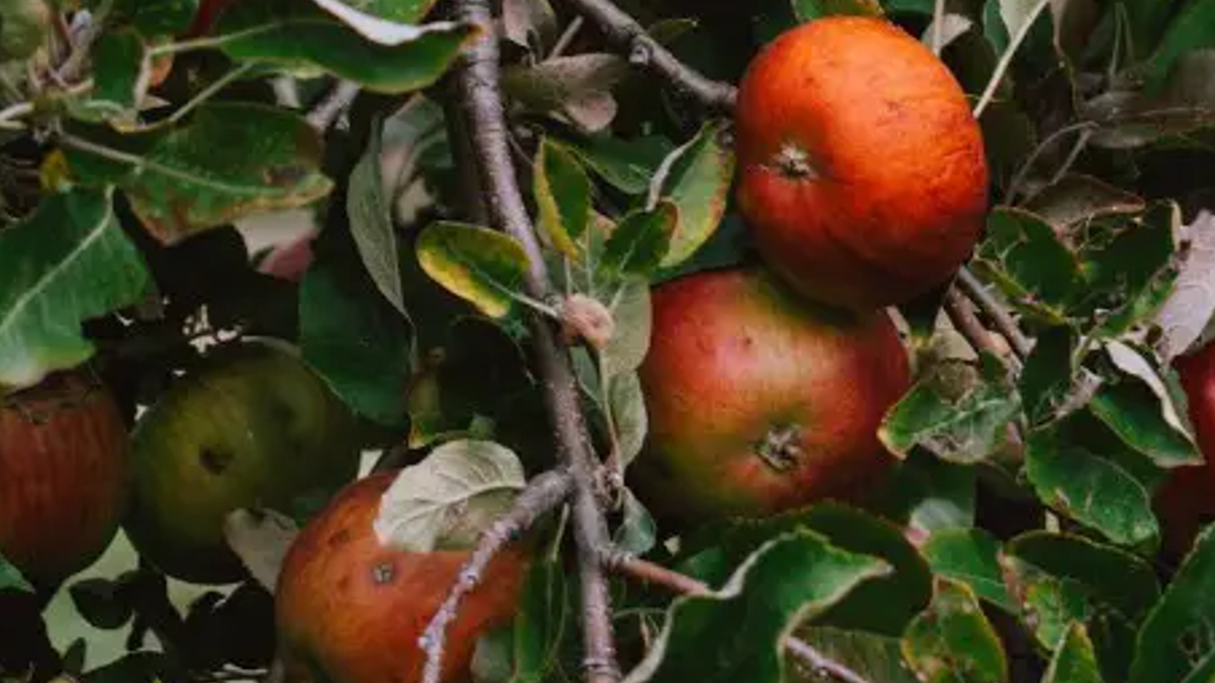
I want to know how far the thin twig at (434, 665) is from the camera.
88.0 centimetres

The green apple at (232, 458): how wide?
7.5 centimetres

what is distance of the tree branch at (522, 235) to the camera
98.4 centimetres

